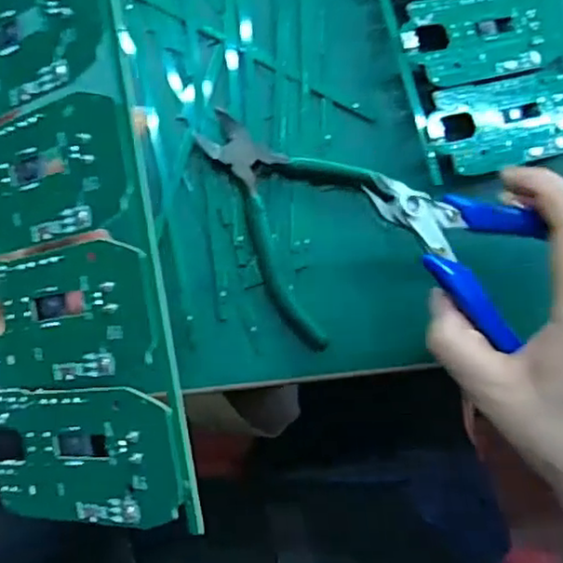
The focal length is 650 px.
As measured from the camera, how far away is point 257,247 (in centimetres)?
33.4

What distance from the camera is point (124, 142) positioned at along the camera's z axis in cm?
19.5

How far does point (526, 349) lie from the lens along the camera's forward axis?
0.938 feet

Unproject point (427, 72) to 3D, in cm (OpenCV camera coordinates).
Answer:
(7.4, -10.8, 34.5)

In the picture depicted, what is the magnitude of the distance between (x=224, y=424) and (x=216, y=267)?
0.495 feet

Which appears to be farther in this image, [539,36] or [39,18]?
[539,36]

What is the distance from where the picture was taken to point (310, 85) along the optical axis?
0.35 metres

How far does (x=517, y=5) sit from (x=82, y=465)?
1.070ft

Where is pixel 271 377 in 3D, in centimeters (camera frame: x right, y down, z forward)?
(-0.6, 5.0, 34.0)

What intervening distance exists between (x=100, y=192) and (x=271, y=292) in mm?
149

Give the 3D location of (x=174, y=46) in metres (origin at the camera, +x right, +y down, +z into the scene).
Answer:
(-0.056, -0.122, 0.330)

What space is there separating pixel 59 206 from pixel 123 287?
3.8cm

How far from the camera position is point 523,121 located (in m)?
0.36

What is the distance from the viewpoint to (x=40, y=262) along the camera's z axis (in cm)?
21.6

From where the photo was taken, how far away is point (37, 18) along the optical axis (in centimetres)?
20.8

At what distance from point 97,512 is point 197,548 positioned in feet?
0.60

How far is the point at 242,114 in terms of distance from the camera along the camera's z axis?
0.33 m

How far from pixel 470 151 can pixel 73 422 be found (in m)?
0.24

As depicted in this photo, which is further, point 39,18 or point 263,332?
point 263,332

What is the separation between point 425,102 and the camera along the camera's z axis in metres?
0.34

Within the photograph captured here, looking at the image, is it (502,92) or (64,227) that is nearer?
(64,227)

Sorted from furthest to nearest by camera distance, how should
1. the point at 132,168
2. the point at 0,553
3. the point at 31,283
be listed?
the point at 0,553 > the point at 31,283 > the point at 132,168

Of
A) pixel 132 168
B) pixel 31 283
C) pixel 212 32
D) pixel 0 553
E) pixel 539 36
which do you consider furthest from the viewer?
pixel 0 553
